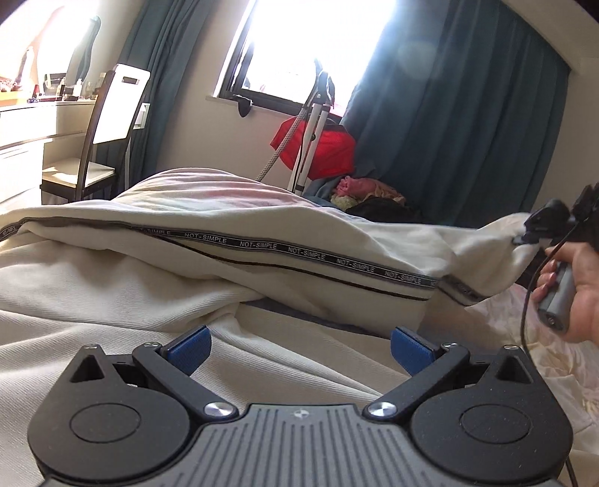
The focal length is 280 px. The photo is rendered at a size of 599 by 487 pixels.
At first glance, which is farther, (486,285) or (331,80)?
(331,80)

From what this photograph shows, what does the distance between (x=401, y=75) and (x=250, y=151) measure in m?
1.024

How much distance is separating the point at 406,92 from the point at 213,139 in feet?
3.931

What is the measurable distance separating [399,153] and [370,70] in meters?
0.535

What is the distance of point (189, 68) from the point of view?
1.353 m

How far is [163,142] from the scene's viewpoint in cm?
155.1

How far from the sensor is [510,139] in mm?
1391

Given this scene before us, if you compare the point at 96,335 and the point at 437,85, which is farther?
the point at 437,85

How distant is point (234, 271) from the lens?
0.244 metres

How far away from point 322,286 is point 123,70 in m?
1.198

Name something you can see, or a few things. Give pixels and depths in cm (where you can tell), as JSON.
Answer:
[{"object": "cream garment", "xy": [158, 284]}, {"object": "chair", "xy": [100, 127], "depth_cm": 83.6}, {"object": "red bag", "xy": [326, 150], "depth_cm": 125.3}, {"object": "white stand", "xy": [311, 131], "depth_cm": 103.8}]

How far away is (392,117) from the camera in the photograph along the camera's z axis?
4.586ft

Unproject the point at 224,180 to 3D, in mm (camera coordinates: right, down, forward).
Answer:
(-166, -174, 566)

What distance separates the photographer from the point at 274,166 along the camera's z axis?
62.41 inches

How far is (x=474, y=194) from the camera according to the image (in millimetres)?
1590

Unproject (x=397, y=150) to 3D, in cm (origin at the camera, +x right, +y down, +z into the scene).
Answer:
(55.8, -65.3, 148.0)

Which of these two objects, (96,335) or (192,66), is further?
(192,66)

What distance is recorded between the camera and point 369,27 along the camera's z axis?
1301 mm
